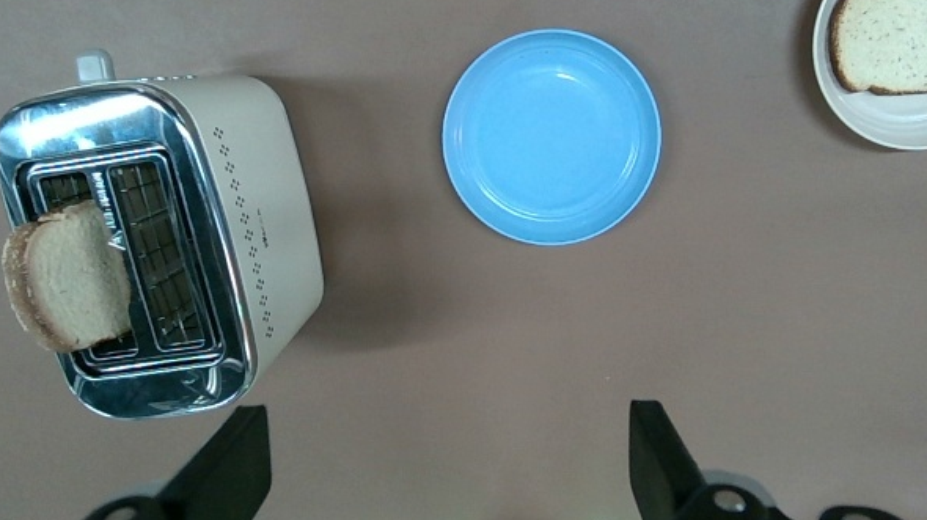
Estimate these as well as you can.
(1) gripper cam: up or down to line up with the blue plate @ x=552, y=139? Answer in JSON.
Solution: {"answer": "up"}
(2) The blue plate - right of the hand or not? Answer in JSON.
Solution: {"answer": true}
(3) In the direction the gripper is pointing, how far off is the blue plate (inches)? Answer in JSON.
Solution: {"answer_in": 16}
